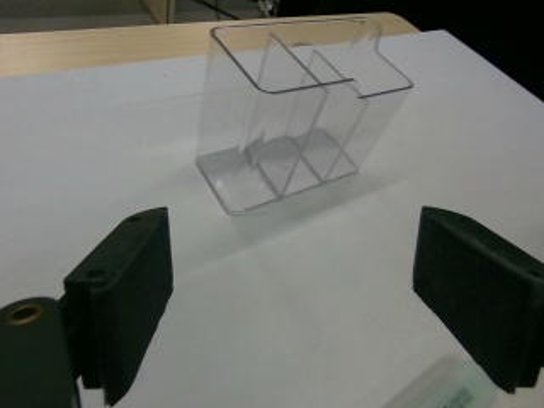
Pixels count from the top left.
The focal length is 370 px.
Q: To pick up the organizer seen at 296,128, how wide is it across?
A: roughly 13.2 cm
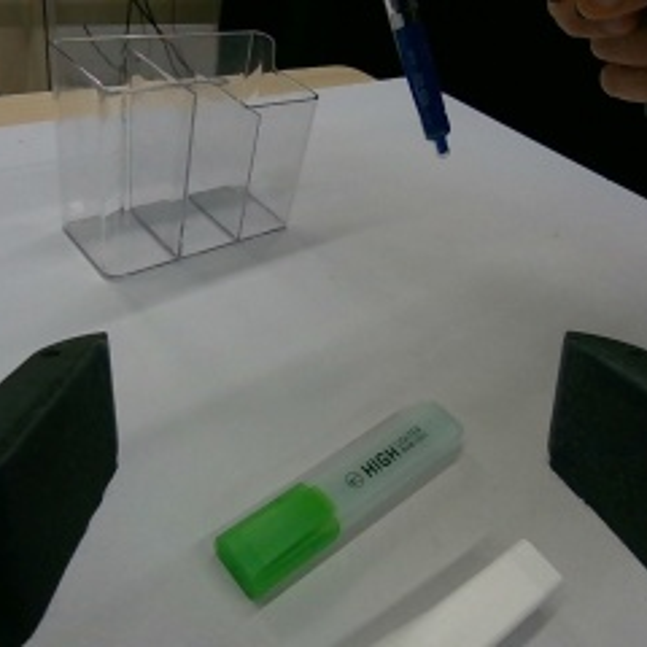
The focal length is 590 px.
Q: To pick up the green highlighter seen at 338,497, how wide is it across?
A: roughly 3.0 cm
